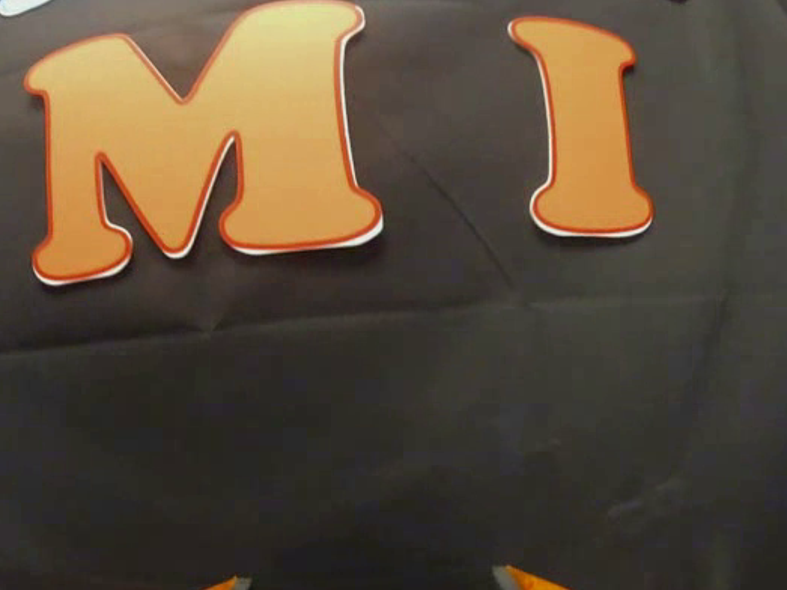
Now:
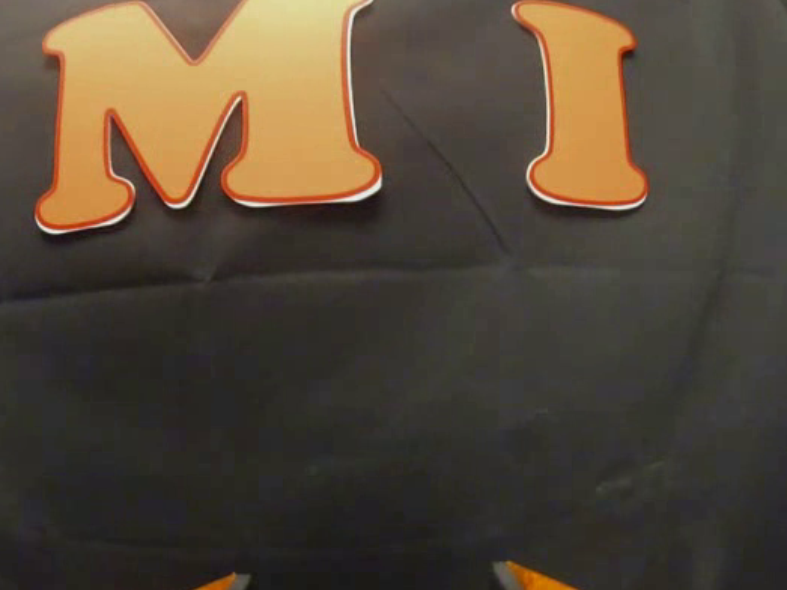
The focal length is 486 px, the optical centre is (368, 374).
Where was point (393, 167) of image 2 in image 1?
[393, 206]
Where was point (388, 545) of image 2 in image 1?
[403, 575]
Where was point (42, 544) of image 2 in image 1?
[62, 579]
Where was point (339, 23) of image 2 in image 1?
[330, 52]
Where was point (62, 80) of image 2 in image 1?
[48, 122]
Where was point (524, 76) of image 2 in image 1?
[524, 99]
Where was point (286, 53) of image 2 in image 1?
[278, 86]
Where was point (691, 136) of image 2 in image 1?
[694, 153]
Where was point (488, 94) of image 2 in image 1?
[487, 122]
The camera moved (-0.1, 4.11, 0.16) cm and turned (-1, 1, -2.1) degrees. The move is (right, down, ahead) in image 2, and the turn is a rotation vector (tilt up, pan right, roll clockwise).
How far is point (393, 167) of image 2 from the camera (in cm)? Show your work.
Same point in image 1: (393, 206)
Lens distortion: too large to triangulate
Depth: about 44.3 cm
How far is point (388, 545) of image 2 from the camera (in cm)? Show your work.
Same point in image 1: (403, 575)
Lens distortion: too large to triangulate
Depth: about 59.8 cm
